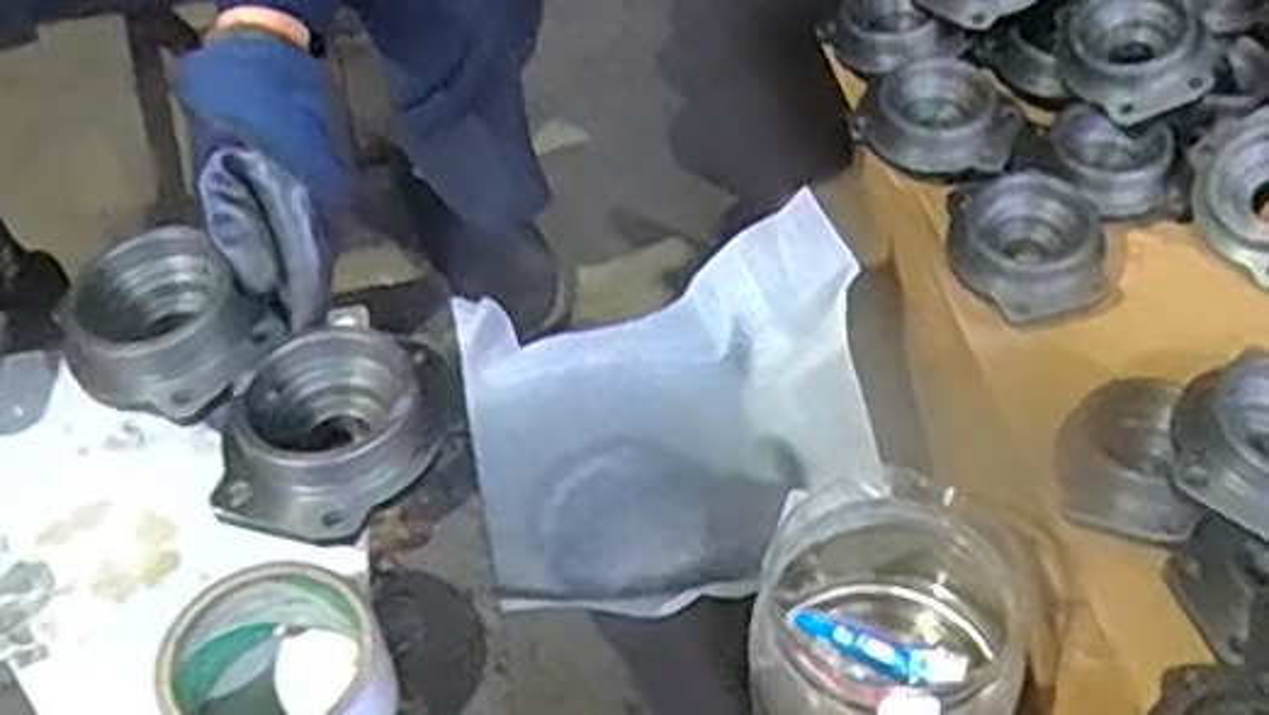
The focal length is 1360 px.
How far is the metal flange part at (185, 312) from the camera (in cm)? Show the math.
Edges: (83, 389), (227, 265)
Physical size ≈ 9.6 cm
Size in the image = sqrt((227 - 83)^2 + (389 - 265)^2) = 190 px
Distance = focal length * physical size / size in the image = 1360 * 9.6 / 190 = 68.7 cm
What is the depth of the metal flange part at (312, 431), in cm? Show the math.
Edges: (222, 431), (443, 431)
Physical size ≈ 10.4 cm
Size in the image = 443 - 222 = 221 px
Distance = focal length * physical size / size in the image = 1360 * 10.4 / 221 = 64.0 cm
